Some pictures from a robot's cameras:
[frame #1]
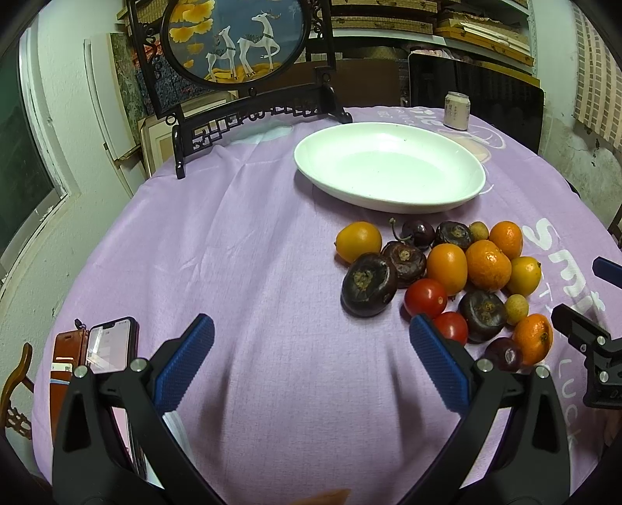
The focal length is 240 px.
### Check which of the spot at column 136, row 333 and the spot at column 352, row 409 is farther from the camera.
spot at column 136, row 333

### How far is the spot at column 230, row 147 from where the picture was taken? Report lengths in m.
0.461

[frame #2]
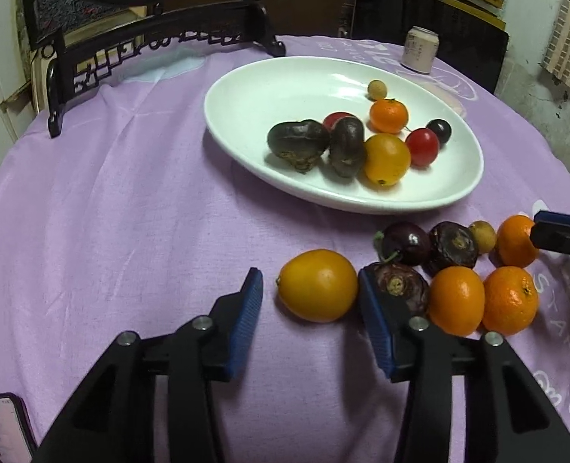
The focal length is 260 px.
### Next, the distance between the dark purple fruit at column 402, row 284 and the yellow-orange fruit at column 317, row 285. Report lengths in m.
0.048

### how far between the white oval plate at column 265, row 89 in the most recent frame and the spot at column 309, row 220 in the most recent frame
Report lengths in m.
0.170

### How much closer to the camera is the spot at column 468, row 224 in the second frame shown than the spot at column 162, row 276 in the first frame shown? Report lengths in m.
0.041

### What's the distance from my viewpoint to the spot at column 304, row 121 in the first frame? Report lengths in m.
0.523

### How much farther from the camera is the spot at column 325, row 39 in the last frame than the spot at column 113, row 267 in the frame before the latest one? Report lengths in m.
0.229

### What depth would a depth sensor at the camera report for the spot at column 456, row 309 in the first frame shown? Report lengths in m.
0.157

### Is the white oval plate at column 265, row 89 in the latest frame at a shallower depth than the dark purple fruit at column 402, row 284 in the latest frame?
No.

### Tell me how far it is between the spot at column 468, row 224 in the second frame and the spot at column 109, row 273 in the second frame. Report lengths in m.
0.258

